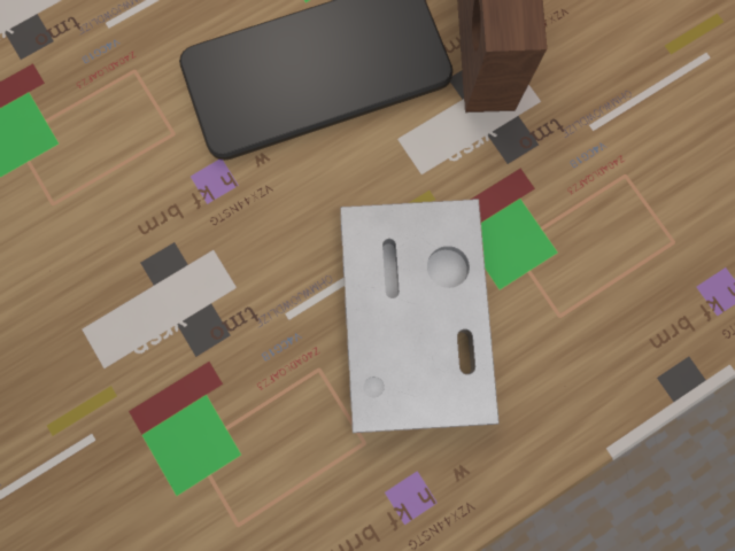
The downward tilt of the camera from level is 80 degrees.
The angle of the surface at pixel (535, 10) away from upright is 90 degrees.
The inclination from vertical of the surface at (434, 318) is 90 degrees.
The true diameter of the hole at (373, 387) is 1cm.
